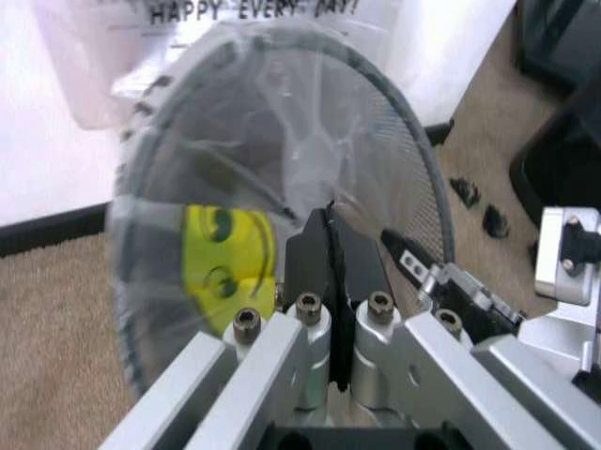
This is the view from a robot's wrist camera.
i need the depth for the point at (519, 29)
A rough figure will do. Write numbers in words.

Ninety-two centimetres.

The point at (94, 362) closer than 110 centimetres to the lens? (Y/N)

Y.

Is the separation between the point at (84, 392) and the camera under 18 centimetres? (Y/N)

N.

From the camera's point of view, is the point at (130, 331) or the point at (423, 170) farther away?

The point at (423, 170).

